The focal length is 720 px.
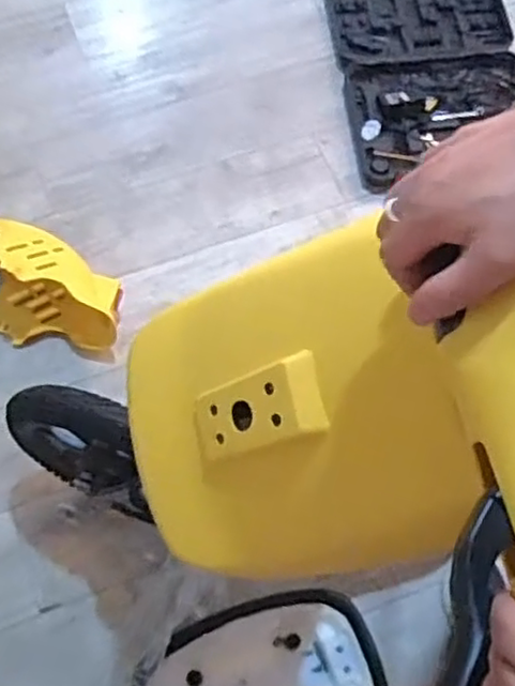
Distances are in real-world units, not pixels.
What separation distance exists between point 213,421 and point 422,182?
1.006 feet

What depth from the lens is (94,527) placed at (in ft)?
4.115

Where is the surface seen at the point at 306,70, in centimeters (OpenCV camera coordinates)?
(11.4, -63.3, 170.4)

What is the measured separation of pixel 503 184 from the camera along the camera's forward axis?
31.8cm

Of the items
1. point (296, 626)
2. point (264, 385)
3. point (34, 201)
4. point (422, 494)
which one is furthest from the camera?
point (34, 201)

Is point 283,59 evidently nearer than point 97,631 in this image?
No

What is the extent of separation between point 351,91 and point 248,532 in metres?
1.314

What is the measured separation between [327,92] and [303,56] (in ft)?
0.403

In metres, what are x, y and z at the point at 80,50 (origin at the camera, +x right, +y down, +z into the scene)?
(-0.411, -0.677, 1.697)

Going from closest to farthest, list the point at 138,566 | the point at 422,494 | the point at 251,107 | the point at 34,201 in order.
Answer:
the point at 422,494 < the point at 138,566 < the point at 34,201 < the point at 251,107

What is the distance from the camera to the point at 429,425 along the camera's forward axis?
1.547ft

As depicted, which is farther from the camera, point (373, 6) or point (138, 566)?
point (373, 6)

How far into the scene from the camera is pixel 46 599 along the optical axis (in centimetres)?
118.6

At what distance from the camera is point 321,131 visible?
163.6 centimetres

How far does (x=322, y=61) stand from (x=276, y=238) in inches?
19.36

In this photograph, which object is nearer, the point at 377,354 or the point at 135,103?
the point at 377,354

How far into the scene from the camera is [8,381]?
1368 millimetres

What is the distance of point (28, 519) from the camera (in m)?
1.255

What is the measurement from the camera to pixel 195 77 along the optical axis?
66.24 inches

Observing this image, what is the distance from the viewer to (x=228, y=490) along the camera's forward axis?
1.972 ft

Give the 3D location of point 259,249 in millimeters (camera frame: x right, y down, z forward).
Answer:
(4, -192, 1506)

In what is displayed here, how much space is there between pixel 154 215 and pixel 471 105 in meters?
0.759

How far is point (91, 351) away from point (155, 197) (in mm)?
369
